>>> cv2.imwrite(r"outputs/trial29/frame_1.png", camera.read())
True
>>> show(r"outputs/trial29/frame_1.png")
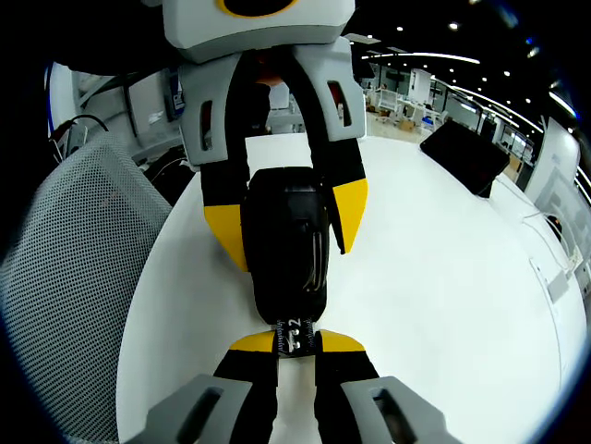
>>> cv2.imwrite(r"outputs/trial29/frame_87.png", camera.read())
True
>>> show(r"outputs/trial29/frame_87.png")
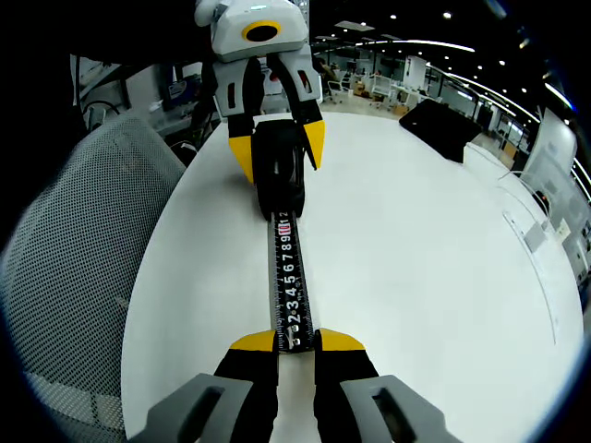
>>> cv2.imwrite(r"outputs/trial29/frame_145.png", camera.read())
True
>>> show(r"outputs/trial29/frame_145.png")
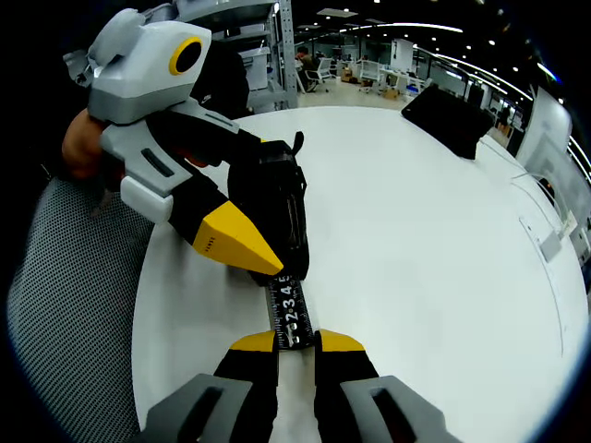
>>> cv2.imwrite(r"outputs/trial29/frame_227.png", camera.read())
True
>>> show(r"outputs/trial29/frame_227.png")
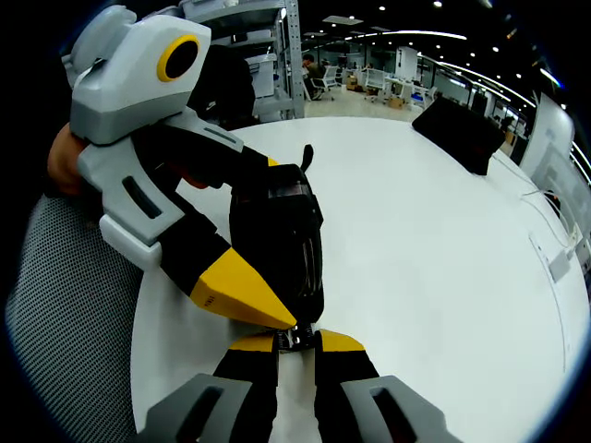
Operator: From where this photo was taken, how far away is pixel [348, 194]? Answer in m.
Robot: 0.221 m
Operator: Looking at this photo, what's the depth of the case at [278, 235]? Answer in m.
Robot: 0.091 m
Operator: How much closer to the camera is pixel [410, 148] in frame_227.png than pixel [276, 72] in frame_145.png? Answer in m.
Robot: 0.634 m
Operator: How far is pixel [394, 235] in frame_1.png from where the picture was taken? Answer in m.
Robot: 0.194 m
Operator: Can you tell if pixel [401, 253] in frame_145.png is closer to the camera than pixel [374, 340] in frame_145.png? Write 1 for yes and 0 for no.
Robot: 0
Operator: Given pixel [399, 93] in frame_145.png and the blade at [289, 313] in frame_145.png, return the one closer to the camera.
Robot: The blade at [289, 313] in frame_145.png
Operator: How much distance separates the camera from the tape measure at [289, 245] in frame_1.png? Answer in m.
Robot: 0.091 m
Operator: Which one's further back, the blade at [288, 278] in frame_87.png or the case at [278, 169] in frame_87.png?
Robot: The case
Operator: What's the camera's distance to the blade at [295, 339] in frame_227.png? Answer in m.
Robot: 0.111 m
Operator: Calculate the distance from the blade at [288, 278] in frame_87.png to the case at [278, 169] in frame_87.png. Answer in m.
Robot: 0.092 m
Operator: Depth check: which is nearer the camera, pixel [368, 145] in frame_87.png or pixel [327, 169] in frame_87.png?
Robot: Pixel [327, 169] in frame_87.png
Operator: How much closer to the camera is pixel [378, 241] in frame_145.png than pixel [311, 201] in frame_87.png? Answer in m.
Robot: 0.044 m
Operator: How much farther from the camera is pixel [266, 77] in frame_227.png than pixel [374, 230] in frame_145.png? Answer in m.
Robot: 0.589 m
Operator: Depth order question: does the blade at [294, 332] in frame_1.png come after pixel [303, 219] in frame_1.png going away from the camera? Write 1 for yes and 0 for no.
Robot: 1
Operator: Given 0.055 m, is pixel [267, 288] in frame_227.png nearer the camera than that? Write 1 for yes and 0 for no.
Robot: 0
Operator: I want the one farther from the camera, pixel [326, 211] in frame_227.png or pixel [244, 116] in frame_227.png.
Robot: Pixel [244, 116] in frame_227.png
